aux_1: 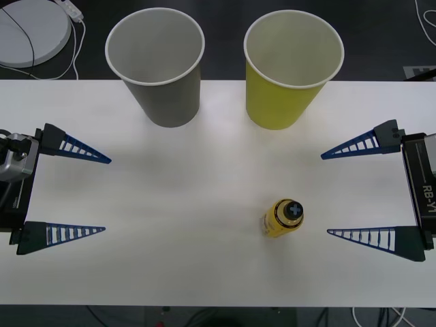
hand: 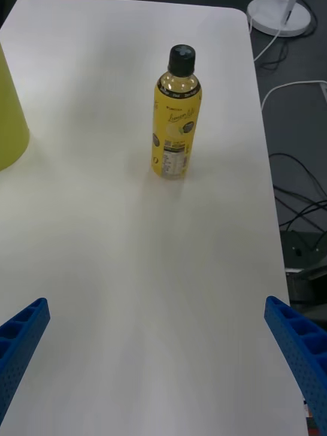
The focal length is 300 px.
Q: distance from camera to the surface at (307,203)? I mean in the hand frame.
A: ~146.1 cm
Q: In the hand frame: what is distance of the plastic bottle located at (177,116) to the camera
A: ~36.4 cm
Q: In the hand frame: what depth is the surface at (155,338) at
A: ~36.8 cm
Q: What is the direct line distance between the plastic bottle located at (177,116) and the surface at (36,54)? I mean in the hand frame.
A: ~47.6 cm
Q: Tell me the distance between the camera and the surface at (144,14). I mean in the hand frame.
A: ~73.9 cm
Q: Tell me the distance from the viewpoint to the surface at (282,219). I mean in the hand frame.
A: ~140.2 cm
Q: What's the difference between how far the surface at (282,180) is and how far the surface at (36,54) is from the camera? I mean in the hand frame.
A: ~88.4 cm
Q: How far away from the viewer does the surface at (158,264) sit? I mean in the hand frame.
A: ~41.4 cm
